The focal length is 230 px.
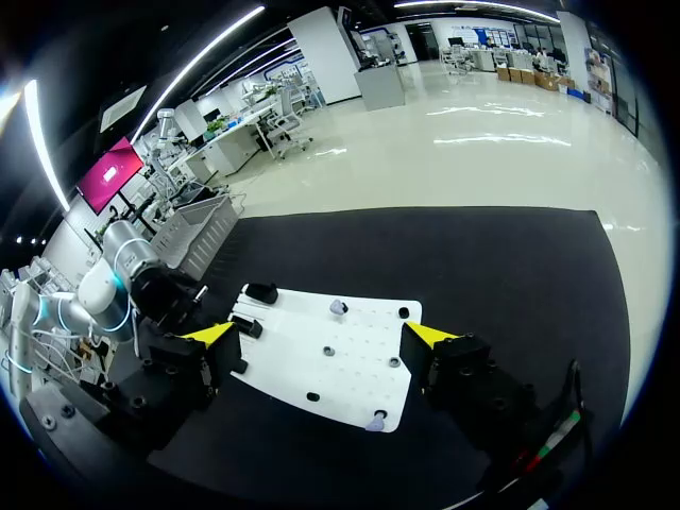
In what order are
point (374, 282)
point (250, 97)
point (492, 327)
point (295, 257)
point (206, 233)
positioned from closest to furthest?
point (492, 327) → point (374, 282) → point (295, 257) → point (206, 233) → point (250, 97)

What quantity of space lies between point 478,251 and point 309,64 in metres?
5.447

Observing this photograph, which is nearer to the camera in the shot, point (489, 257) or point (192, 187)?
point (489, 257)

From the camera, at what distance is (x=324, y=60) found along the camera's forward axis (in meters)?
3.636

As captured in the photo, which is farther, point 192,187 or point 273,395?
point 192,187

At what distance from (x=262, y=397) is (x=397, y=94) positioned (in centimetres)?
402.2

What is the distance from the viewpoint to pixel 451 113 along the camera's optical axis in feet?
7.520

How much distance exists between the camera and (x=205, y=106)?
4.630 metres

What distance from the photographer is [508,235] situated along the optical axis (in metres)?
0.254

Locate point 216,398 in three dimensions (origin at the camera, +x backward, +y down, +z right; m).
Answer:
(-0.254, 0.230, -0.169)

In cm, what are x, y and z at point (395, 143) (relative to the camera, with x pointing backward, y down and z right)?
(-216.8, -112.6, 74.0)

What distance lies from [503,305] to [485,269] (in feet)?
0.188

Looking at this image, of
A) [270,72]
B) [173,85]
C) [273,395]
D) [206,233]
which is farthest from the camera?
[270,72]

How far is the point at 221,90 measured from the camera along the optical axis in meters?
4.651

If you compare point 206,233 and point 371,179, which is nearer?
point 206,233

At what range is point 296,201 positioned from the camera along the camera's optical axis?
206.6cm

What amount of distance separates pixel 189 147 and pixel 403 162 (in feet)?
11.324

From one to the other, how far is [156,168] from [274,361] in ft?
10.111

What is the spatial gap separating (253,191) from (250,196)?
0.086 m

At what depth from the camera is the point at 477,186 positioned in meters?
1.326

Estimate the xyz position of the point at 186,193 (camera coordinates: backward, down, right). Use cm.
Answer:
(-220.5, -63.4, -164.2)

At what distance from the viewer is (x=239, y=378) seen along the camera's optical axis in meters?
0.266

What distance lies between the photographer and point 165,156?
86.66 inches
